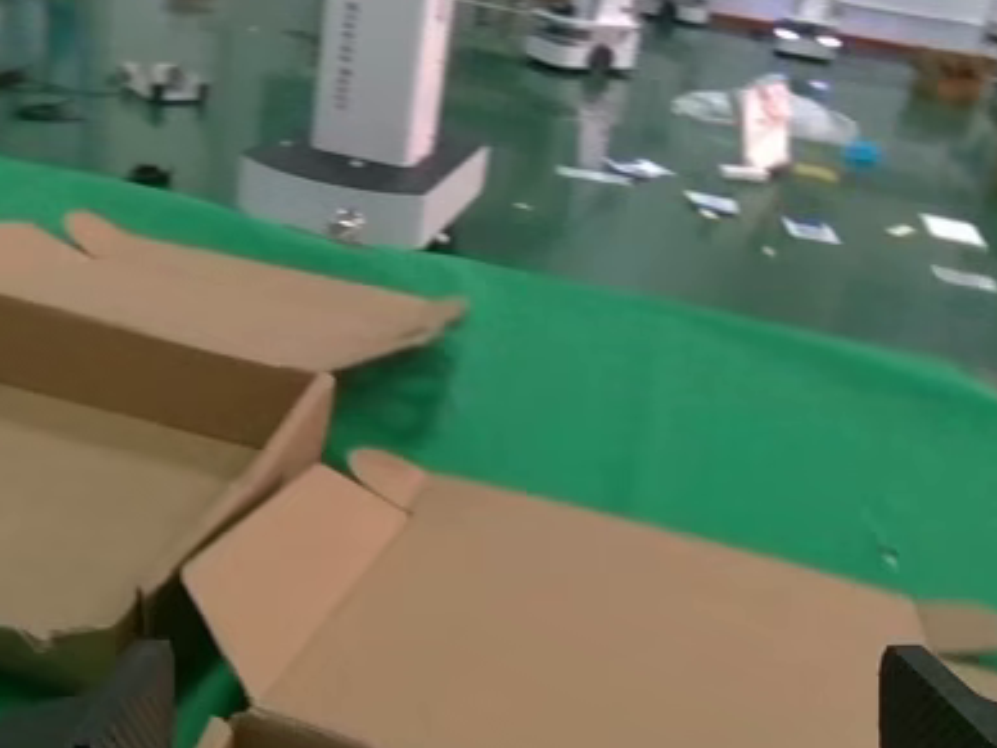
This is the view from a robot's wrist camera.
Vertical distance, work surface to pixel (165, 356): 3.9 cm
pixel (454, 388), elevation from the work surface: 0.0 cm
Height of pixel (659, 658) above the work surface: 2.7 cm
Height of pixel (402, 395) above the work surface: 0.0 cm
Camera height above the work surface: 30.2 cm
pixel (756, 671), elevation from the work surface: 2.3 cm
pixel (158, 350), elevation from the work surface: 4.2 cm
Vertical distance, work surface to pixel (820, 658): 1.8 cm
